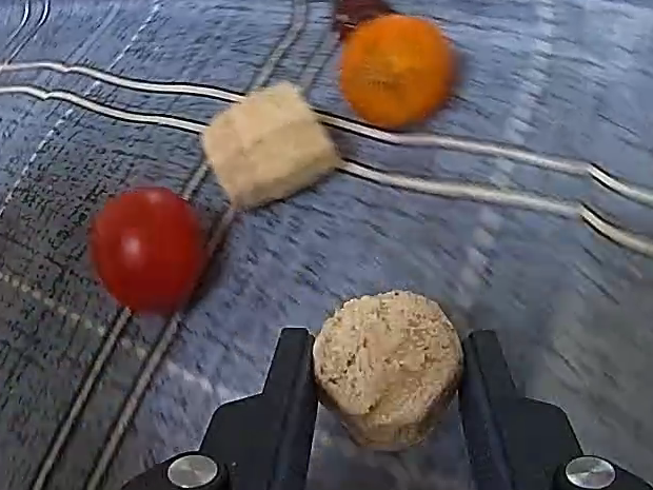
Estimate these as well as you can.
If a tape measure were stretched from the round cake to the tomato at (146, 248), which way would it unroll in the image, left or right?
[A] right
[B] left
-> B
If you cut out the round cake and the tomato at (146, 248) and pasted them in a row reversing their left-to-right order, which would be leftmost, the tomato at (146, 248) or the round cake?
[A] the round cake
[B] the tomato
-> A
